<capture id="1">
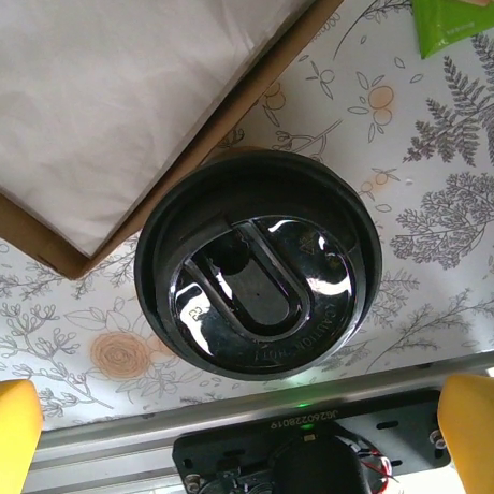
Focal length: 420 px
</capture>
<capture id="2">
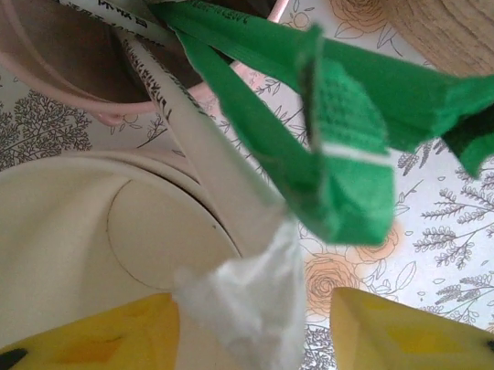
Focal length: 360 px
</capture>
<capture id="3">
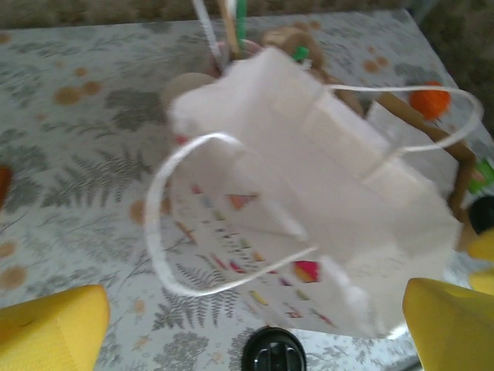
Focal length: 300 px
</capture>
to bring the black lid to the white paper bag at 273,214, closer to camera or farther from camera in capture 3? closer
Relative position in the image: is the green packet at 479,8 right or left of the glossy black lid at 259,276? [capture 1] right
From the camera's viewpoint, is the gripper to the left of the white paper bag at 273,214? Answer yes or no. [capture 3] yes
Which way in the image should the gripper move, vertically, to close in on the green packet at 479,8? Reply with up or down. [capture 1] up
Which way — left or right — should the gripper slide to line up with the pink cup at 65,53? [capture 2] left
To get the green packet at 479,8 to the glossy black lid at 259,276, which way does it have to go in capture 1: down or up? down
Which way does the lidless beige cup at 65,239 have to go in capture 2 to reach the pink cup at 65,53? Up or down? up
